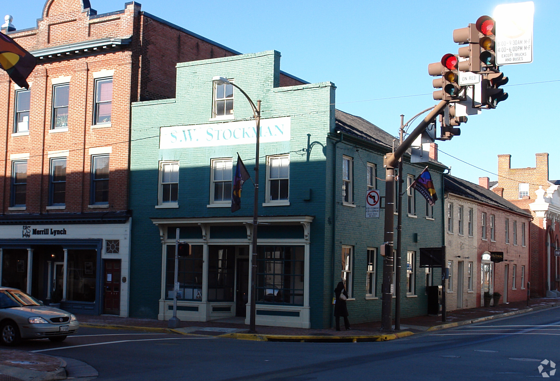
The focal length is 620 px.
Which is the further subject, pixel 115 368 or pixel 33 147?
pixel 33 147

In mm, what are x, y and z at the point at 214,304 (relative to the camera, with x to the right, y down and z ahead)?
(-2506, 4355, 23734)

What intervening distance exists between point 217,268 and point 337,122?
7367mm

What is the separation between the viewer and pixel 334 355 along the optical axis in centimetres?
1477

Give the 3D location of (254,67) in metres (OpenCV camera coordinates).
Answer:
(-0.97, -4.65, 23.45)

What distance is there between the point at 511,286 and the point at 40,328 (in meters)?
34.2

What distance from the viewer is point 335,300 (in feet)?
69.1

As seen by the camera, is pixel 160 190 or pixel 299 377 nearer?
pixel 299 377

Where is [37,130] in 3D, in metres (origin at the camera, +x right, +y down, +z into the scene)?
(-11.08, -2.73, 28.52)

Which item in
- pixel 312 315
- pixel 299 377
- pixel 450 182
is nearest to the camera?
pixel 299 377

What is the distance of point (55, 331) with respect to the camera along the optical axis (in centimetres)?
1575

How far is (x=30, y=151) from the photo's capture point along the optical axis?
28781mm

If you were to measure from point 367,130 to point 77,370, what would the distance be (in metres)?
19.2

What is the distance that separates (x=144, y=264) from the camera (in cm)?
2505

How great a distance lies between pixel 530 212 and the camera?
50531 mm

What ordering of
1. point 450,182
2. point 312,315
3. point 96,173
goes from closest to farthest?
point 312,315 → point 96,173 → point 450,182

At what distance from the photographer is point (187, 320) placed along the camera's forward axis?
77.9ft

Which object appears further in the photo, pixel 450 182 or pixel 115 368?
pixel 450 182

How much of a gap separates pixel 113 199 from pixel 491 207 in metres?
23.5

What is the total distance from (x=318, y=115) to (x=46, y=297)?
49.7ft

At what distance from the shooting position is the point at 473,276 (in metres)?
35.3

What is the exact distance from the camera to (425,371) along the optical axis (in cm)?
1191

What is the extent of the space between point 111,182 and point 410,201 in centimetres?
1332
